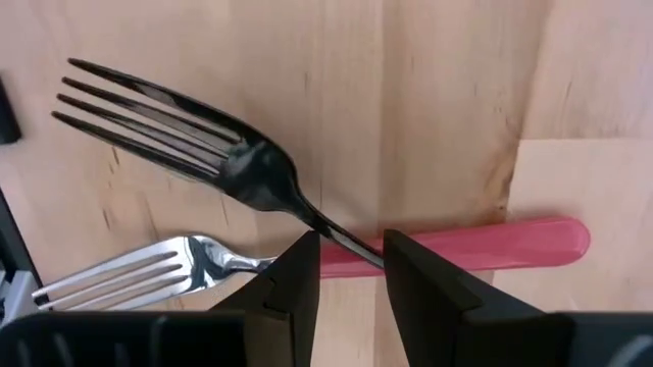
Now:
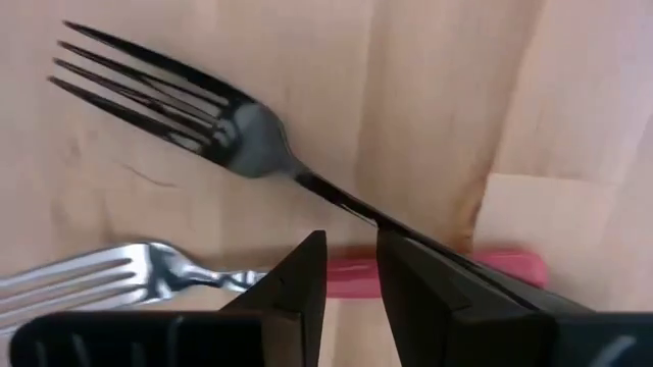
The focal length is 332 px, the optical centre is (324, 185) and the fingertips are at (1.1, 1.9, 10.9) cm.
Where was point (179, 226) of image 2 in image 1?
[215, 217]
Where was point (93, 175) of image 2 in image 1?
[132, 182]
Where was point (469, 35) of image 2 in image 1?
out of view
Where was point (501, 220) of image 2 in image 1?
[536, 188]
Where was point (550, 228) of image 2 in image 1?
[591, 192]
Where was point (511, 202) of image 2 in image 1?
[546, 168]
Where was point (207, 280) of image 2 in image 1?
[247, 268]
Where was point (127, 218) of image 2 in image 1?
[167, 214]
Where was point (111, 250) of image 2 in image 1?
[157, 244]
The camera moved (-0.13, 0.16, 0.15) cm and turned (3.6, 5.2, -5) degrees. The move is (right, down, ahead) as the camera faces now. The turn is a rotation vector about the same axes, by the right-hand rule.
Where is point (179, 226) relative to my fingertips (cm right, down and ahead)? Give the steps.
In image 1: (215, 217)
Lens distortion: small
Without the rotation = (215, 217) rotated by (-3.6, -5.2, 5) degrees = (176, 228)
Parallax in x = 176 - 179 = -3 px, too small to triangulate
Estimated depth ~ 11.7 cm
Right of the camera = (x - centre x) * depth / focal length = (179 - 324) * 11.7 / 332 = -5.1 cm
Down from the camera = (y - centre y) * depth / focal length = (226 - 185) * 11.7 / 332 = 1.4 cm
From the fingertips = (right, down, depth) - fingertips = (-5.1, 1.4, 11.7) - (1.1, 1.9, 10.9) = (-6.2, -0.5, 0.8) cm
Between the fingers? no
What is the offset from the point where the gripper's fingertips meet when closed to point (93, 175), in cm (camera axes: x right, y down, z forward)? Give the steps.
In image 1: (132, 182)
Lens distortion: small
Without the rotation = (132, 182) rotated by (-3.6, -5.2, 5) degrees = (90, 184)
Parallax in y = 184 - 175 = 9 px, too small to triangulate
Estimated depth ~ 11.1 cm
Right of the camera = (x - centre x) * depth / focal length = (93 - 324) * 11.1 / 332 = -7.7 cm
Down from the camera = (y - centre y) * depth / focal length = (175 - 185) * 11.1 / 332 = -0.3 cm
From the fingertips = (right, down, depth) - fingertips = (-7.7, -0.3, 11.1) - (1.1, 1.9, 10.9) = (-8.8, -2.2, 0.2) cm
Between the fingers? no
